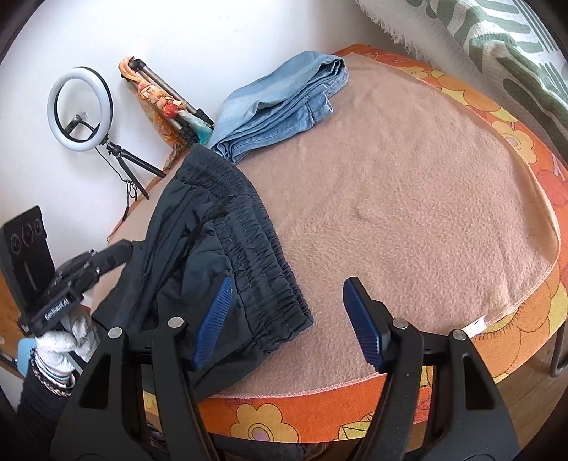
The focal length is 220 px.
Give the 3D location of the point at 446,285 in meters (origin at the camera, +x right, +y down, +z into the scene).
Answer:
(0.111, 0.042, 0.117)

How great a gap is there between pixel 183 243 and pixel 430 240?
24.2 cm

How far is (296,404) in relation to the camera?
0.13 meters

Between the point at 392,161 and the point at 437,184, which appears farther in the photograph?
the point at 392,161

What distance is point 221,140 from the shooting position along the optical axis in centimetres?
29.7

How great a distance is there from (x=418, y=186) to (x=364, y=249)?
75 millimetres

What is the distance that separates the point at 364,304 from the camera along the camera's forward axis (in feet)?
0.28

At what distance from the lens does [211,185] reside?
0.777ft

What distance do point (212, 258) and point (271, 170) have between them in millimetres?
138

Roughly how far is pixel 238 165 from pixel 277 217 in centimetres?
14.9

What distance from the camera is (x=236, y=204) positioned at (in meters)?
0.23

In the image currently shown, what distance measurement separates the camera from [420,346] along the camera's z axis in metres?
0.06

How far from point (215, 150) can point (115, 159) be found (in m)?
0.51

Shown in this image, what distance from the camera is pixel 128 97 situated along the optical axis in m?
0.41

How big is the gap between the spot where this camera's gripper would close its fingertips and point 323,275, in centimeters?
5.4

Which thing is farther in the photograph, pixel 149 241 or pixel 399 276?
pixel 149 241

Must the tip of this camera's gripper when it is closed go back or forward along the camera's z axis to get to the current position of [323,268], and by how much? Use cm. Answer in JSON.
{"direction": "forward", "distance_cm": 4.8}

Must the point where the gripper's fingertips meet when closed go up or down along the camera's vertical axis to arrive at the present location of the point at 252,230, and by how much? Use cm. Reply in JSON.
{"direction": "up", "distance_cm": 3.1}

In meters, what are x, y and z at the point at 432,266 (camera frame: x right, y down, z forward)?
(0.105, 0.030, 0.129)

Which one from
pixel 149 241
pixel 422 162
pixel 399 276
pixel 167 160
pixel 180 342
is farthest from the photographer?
pixel 167 160

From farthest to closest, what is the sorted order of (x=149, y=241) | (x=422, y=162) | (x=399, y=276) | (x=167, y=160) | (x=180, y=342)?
(x=167, y=160) > (x=149, y=241) > (x=422, y=162) > (x=399, y=276) > (x=180, y=342)

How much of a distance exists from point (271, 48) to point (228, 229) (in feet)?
1.58

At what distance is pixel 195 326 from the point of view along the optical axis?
0.07 m

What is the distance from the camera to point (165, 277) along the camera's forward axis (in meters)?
0.22

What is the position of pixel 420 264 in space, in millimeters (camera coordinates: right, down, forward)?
(98, 29, 135)

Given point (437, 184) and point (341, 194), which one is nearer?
point (437, 184)

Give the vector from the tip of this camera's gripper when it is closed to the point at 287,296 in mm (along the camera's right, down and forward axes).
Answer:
(1, 20, 37)
